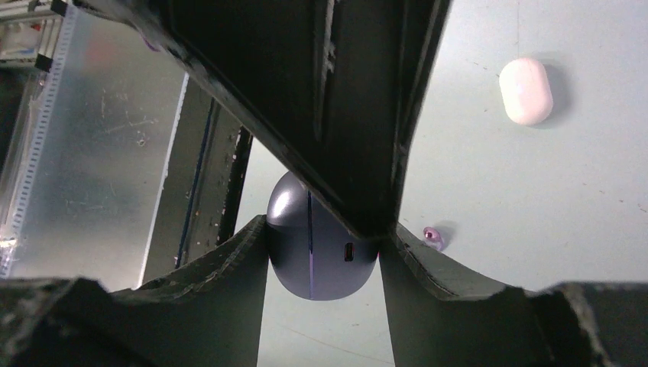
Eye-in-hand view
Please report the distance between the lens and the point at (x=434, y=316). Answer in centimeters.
6.6 centimeters
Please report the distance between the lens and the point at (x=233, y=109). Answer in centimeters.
7.1 centimeters
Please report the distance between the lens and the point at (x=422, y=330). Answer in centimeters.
7.5 centimeters
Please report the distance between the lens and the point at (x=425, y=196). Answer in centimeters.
35.3 centimeters
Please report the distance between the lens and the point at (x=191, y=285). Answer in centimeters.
7.2 centimeters
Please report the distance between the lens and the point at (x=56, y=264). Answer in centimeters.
55.9 centimeters
